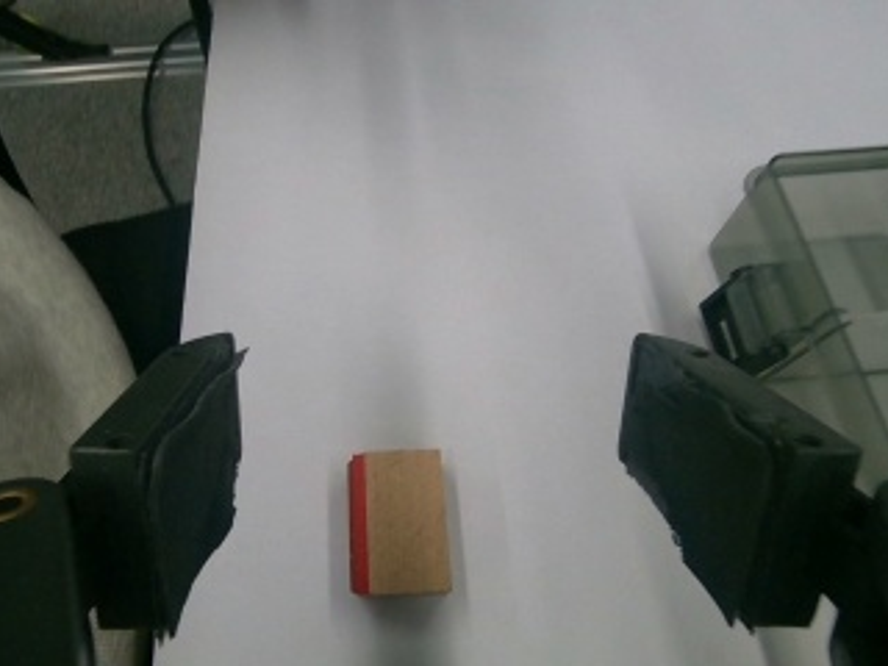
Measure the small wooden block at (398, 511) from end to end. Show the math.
True size ≈ 3.4 cm
Endpoints: (397, 450), (401, 592)
Size in pixels = √((401 - 397)² + (592 - 450)²) = 142 px
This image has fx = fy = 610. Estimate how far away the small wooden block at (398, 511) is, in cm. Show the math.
Depth = focal length × true size / size in pixels = 610 × 3.4 / 142 = 14.6 cm
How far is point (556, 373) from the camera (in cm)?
18.2
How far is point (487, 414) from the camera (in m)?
0.177
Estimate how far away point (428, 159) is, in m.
0.219
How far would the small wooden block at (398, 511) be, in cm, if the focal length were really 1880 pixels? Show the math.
Depth = focal length × true size / size in pixels = 1880 × 3.4 / 142 = 45.0 cm
